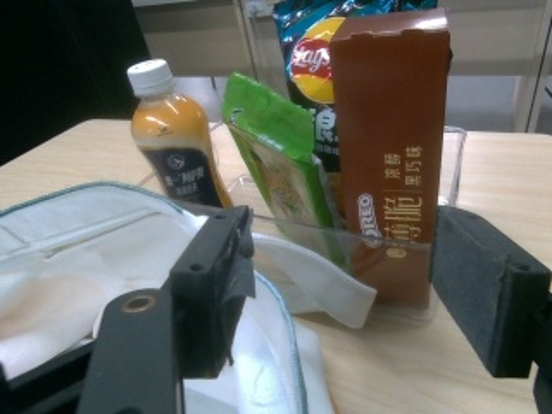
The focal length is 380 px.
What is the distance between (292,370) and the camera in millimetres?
114

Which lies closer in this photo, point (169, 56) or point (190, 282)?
point (190, 282)

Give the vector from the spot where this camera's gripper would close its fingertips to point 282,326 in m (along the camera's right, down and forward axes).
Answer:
(-0.016, 0.033, 0.015)

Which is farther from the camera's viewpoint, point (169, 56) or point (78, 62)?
point (169, 56)

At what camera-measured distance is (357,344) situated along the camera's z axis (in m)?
0.261

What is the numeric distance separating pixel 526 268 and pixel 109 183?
18.4 centimetres

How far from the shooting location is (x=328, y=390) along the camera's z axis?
0.785 feet

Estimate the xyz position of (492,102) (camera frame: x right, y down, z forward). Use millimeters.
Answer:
(1128, -545, 1864)

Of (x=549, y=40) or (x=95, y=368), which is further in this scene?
(x=549, y=40)

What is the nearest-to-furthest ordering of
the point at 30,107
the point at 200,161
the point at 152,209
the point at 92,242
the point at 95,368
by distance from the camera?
1. the point at 95,368
2. the point at 152,209
3. the point at 92,242
4. the point at 200,161
5. the point at 30,107

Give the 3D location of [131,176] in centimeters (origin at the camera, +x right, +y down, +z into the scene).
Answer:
(-19.5, -4.1, 53.0)

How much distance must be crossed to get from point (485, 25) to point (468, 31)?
5.8cm

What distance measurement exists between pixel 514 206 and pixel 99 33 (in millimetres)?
1541

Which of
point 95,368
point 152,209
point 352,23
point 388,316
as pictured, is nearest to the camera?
point 95,368

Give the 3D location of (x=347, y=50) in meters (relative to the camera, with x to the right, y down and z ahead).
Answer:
(0.032, -0.070, 0.167)

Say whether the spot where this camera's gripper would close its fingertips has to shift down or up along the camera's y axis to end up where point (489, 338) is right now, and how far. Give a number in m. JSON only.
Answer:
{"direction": "down", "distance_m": 0.020}

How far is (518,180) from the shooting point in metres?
0.370

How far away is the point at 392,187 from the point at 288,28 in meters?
0.155

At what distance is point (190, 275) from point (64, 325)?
0.881 ft

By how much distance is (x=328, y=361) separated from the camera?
0.838ft

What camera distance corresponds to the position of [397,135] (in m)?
0.183

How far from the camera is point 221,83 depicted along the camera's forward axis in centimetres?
277.1

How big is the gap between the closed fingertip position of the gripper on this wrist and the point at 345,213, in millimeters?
118

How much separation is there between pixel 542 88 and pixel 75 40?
67.45 inches

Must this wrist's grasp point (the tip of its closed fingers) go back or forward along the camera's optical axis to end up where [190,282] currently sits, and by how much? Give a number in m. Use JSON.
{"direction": "back", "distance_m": 0.042}

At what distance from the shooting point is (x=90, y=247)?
0.817ft

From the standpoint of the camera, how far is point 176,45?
6.157 ft
